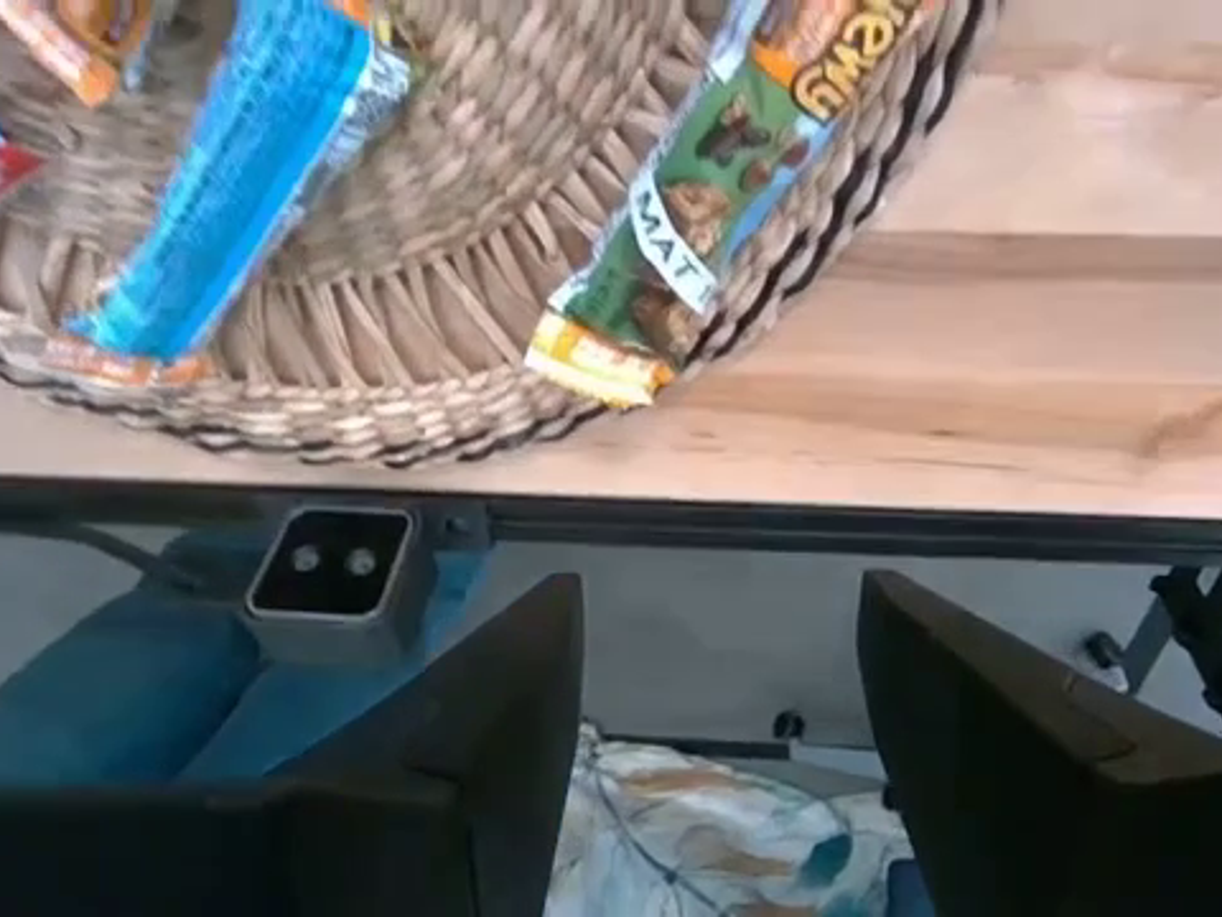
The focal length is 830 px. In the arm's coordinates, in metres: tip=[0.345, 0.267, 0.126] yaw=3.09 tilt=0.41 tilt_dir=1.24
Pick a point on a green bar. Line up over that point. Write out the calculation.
Green bar: pixel (724, 189)
Spot straight below the gripper: (749, 218)
Error right in the picture ≈ -0.005 m
Error up in the picture ≈ 0.009 m
Picture right, in the arm's axes = (cos(yaw), sin(yaw)) = (cos(3.09), sin(3.09)) = (-0.999, 0.052)
Picture up, in the arm's axes = (-sin(yaw), cos(yaw)) = (-0.052, -0.999)
Move = error right · picture right + error up · picture up = -0.005 · (-0.999, 0.052) + 0.009 · (-0.052, -0.999) = (0.005, -0.009) m
Target = tip + move = (0.345, 0.267) + (0.005, -0.009) = (0.350, 0.258) m
Length of the move = √(0.005² + (-0.009)²) = 0.010 m
Lined up before moving (within 0.02 m)? 0.010 < 0.02, so yes
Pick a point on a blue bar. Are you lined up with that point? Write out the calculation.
Blue bar: pixel (232, 177)
Spot straight below the gripper: (749, 218)
Error right in the picture ≈ -0.115 m
Error up in the picture ≈ 0.009 m
Picture right, in the arm's axes = (cos(yaw), sin(yaw)) = (cos(3.09), sin(3.09)) = (-0.999, 0.052)
Picture up, in the arm's axes = (-sin(yaw), cos(yaw)) = (-0.052, -0.999)
Move = error right · picture right + error up · picture up = -0.115 · (-0.999, 0.052) + 0.009 · (-0.052, -0.999) = (0.114, -0.015) m
Target = tip + move = (0.345, 0.267) + (0.114, -0.015) = (0.459, 0.252) m
Length of the move = √(0.114² + (-0.015)²) = 0.115 m
Lined up (within 0.02 m)? 0.115 ≥ 0.02, so no
